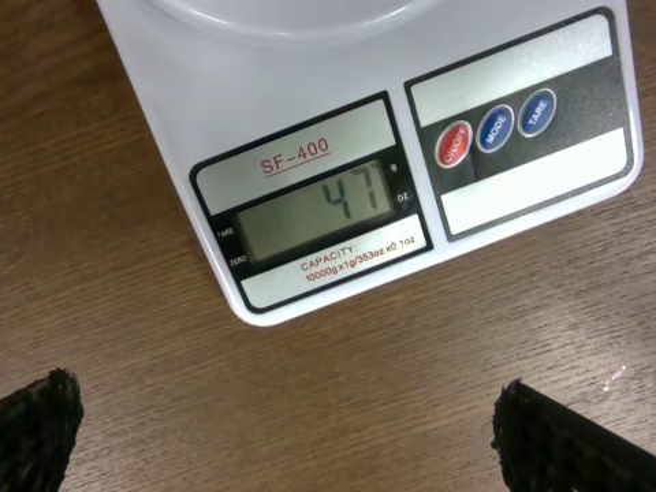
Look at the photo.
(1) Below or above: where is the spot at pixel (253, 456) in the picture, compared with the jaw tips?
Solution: In the picture, the spot at pixel (253, 456) is below the jaw tips.
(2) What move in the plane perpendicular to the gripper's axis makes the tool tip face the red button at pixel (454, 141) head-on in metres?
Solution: 0.053 metres to the right and 0.039 metres up, roughly.
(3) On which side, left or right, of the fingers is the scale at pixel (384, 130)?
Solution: Pretty sure it's right.
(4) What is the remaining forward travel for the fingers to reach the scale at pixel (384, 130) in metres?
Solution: About 0.076 metres.
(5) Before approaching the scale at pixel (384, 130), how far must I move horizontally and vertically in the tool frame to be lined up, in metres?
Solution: The alignment correction needed for the scale at pixel (384, 130) in gripper coordinates is 0.030 metres to the right and 0.043 metres up.
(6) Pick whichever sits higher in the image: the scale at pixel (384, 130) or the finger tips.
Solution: The scale at pixel (384, 130) is higher in the image.
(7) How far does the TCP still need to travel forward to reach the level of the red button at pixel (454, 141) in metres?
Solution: About 0.077 metres, forward only.
